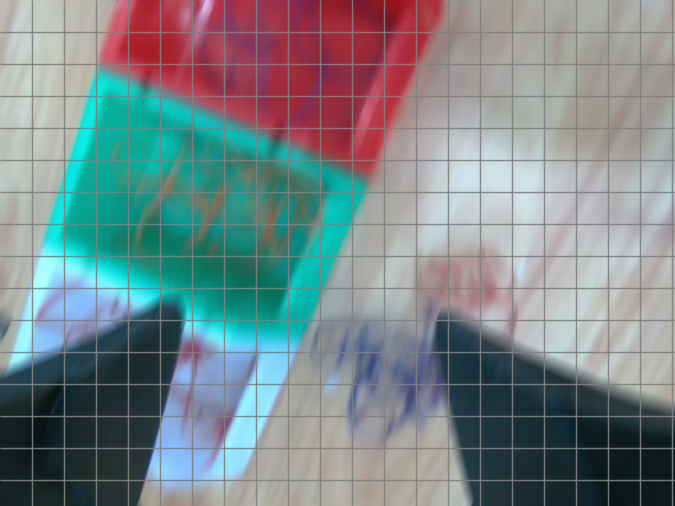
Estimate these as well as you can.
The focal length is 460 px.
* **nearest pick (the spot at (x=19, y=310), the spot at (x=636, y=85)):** The spot at (x=636, y=85)
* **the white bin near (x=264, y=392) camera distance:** 33 cm
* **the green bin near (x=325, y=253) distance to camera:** 31 cm
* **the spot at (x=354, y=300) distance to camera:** 35 cm
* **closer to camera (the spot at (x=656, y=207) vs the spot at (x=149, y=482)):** The spot at (x=656, y=207)
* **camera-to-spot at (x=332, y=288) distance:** 35 cm
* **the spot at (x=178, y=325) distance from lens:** 15 cm
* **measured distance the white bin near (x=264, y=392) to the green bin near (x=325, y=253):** 11 cm
